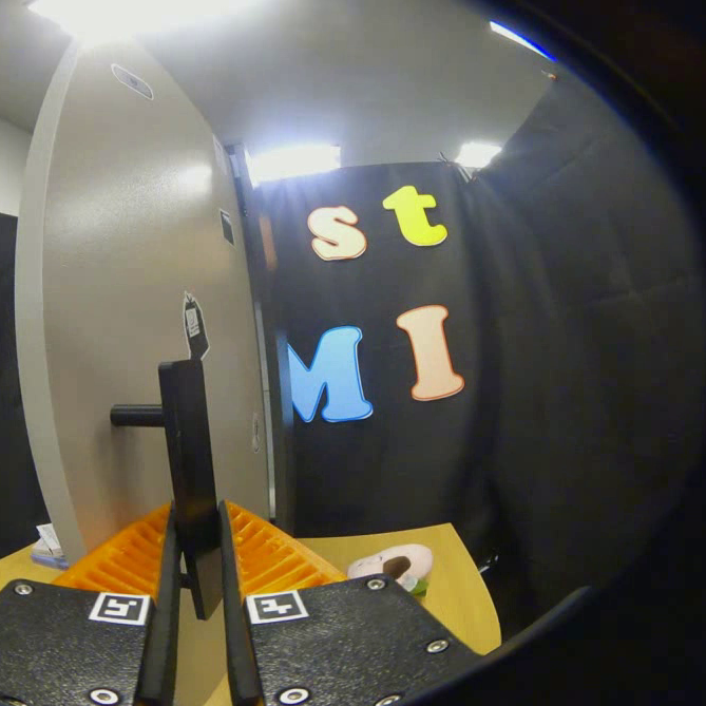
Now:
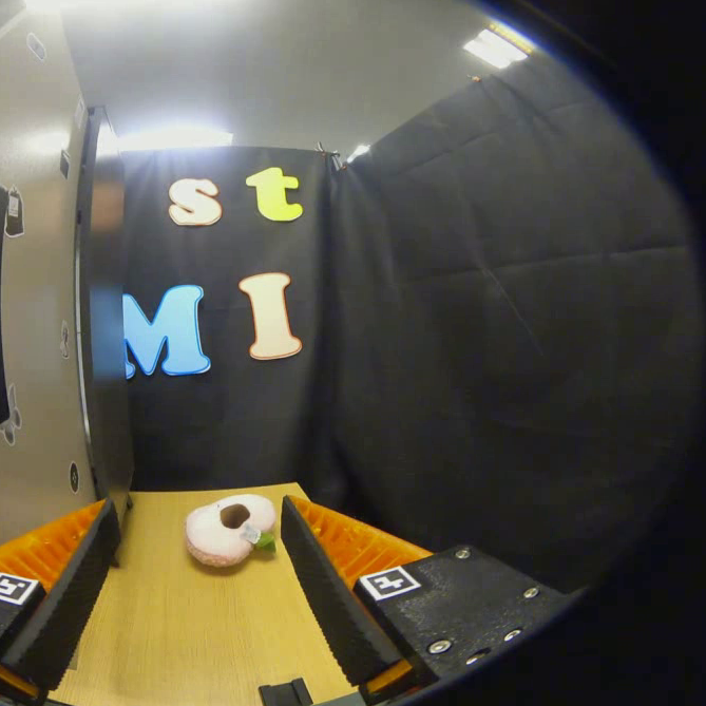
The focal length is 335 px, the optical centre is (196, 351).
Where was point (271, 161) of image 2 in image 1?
[402, 180]
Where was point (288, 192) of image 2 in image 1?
[428, 213]
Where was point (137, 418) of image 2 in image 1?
[299, 467]
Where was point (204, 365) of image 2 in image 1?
[366, 410]
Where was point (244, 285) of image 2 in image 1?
[401, 321]
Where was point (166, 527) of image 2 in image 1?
hidden
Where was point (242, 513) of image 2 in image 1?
[404, 564]
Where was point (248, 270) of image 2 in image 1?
[404, 304]
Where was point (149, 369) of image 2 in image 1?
[308, 417]
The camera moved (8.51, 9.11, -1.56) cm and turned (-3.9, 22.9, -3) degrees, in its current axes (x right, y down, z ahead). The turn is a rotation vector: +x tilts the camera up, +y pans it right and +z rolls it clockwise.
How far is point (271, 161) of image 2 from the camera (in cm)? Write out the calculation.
In image 1: (402, 180)
Lens distortion: too large to triangulate
Depth ~ 104.4 cm
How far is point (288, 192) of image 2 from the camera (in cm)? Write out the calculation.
In image 1: (428, 213)
Lens distortion: too large to triangulate
Depth ~ 102.0 cm
